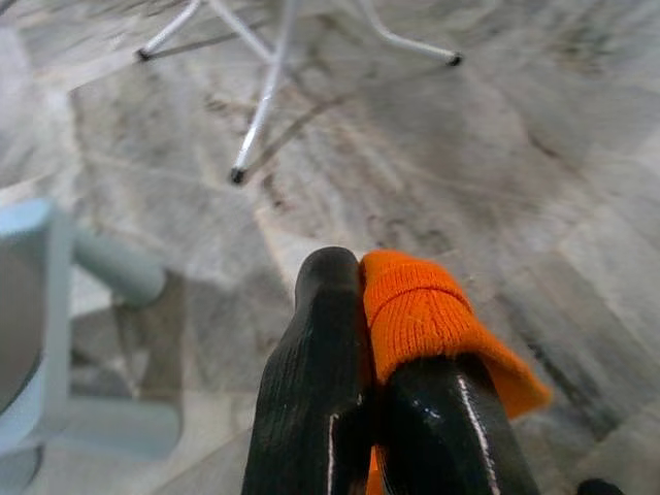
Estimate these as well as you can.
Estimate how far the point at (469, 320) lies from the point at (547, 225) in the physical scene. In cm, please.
83.4 centimeters
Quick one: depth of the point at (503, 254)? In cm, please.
77.3 centimeters
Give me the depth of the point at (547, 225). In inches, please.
31.4 inches
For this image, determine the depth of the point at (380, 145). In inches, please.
34.9 inches
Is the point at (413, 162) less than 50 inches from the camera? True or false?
true
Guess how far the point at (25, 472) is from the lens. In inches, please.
24.4 inches
